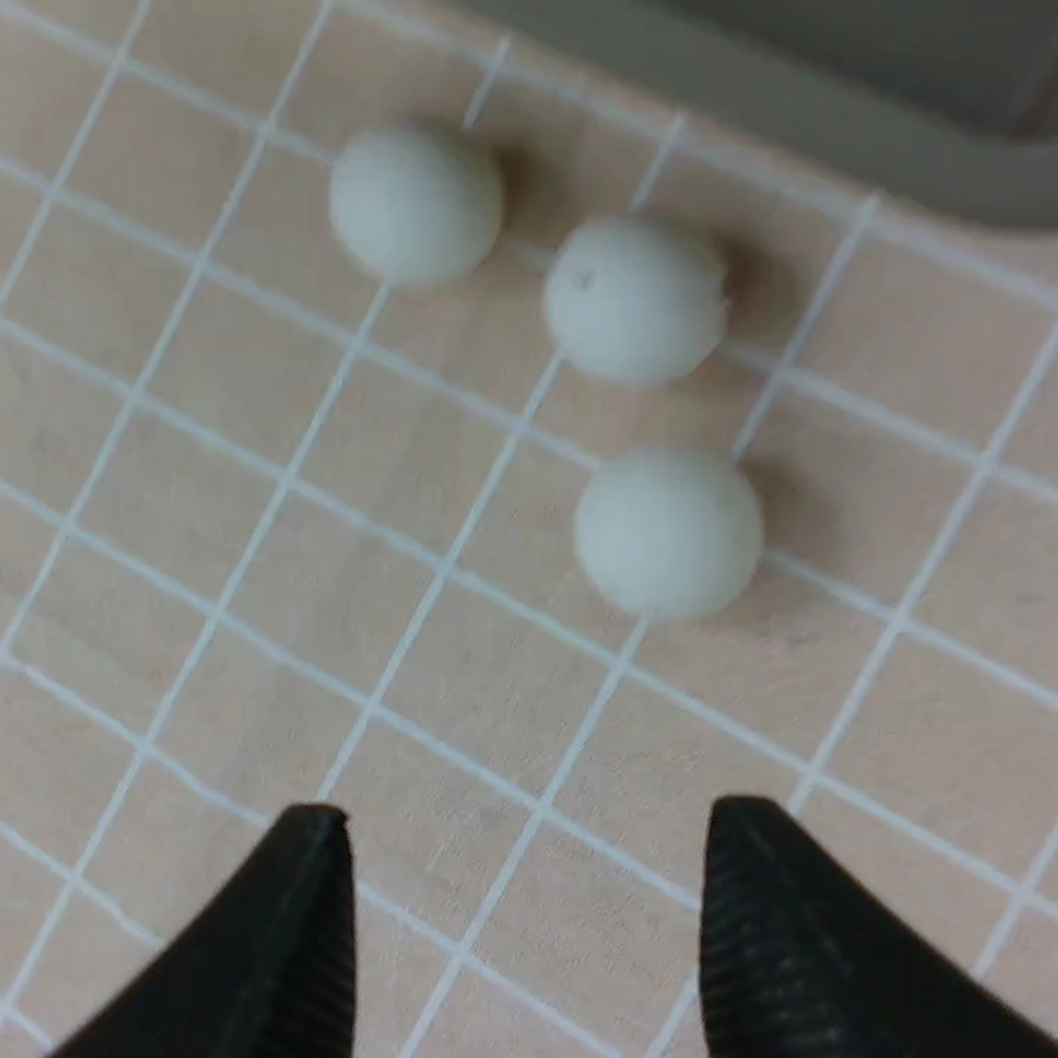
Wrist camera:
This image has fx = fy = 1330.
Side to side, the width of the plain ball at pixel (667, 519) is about 39 mm.
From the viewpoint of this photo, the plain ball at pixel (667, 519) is 270 mm away.
